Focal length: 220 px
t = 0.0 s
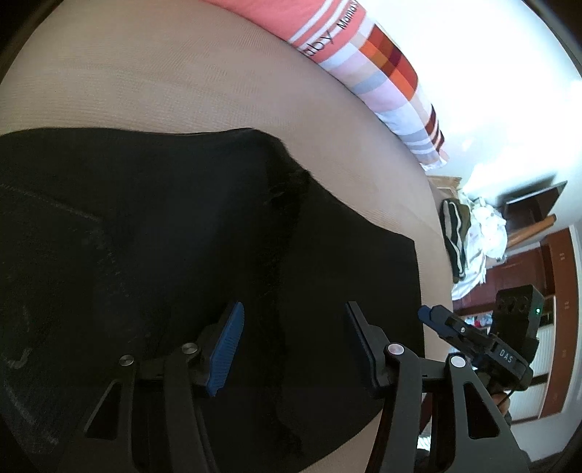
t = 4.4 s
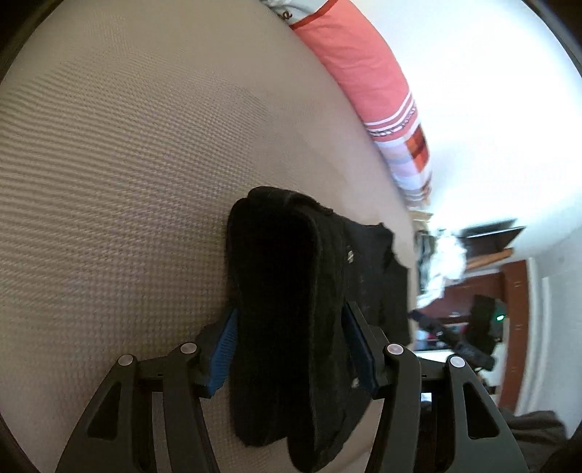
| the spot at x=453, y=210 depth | 1084 mm |
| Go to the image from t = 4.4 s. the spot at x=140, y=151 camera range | 88 mm |
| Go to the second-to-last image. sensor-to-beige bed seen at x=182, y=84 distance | 131 mm |
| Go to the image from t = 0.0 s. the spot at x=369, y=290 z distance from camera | 209 mm |
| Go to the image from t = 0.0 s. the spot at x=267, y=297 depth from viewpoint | 131 mm |
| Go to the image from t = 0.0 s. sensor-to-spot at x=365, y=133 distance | 344 mm |
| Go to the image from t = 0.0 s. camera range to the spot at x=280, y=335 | 130 mm |
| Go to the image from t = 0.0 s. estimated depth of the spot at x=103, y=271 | 75 mm |
